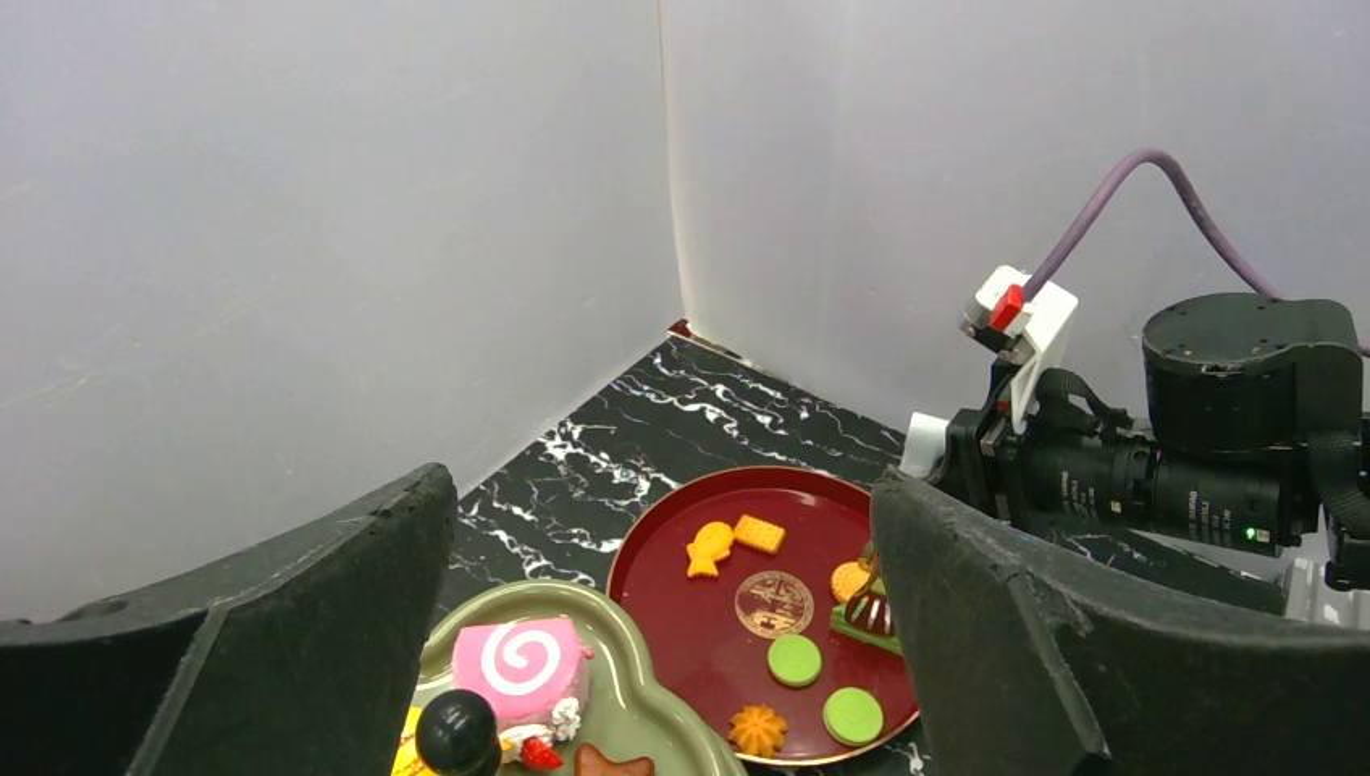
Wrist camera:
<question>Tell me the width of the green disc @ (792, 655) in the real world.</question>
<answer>4.5 cm</answer>
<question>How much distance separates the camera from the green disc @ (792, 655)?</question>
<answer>58.8 cm</answer>
